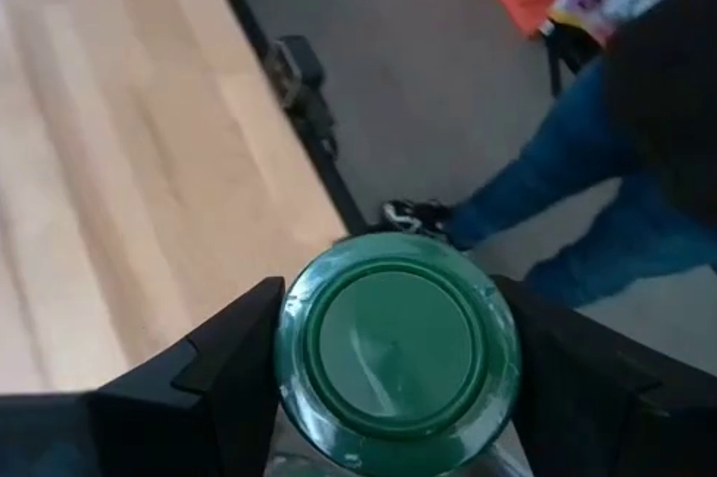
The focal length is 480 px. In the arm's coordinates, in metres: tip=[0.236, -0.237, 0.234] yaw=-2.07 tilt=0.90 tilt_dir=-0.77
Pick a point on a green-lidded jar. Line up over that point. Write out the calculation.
Green-lidded jar: pixel (397, 347)
Spot straight below the gripper: (379, 304)
Gap right in the image ≈ -0.007 m (as if seen from straight overhead; perspective puts the point's pixel right of the landing spot)
Gap up in the image ≈ -0.016 m
Image right, in the arm's axes = (cos(yaw), sin(yaw)) = (cos(-2.07), sin(-2.07)) = (-0.479, -0.878)
Image up, in the arm's axes = (-sin(yaw), cos(yaw)) = (0.878, -0.479)
Move = gap right · image right + gap up · image up = -0.007 · (-0.479, -0.878) + (-0.016) · (0.878, -0.479) = (-0.011, 0.014) m
Goal = tip + move = (0.236, -0.237) + (-0.011, 0.014) = (0.225, -0.223) m
Distance to move = √((-0.011)² + 0.014²) = 0.018 m
Lined up to begin with (within 0.02 m)? 0.018 < 0.02, so yes
